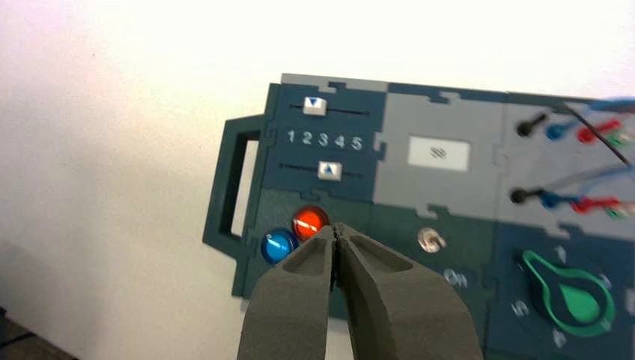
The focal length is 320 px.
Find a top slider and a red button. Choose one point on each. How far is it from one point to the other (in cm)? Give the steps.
Top slider: pixel (314, 106), depth ≈ 28.2 cm
Red button: pixel (309, 221), depth ≈ 27.1 cm
Gap in the image plane ≈ 10.0 cm
Depth gap = 28.2 − 27.1 = 1.1 cm
Total distance = √(gap in the image plane² + depth gap²) = √(10.0² + 1.1²) = 10.1 cm
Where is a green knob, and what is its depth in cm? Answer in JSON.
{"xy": [572, 295], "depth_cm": 22.1}
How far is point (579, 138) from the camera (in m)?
0.26
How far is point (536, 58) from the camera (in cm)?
35.9
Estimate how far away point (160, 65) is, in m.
0.43
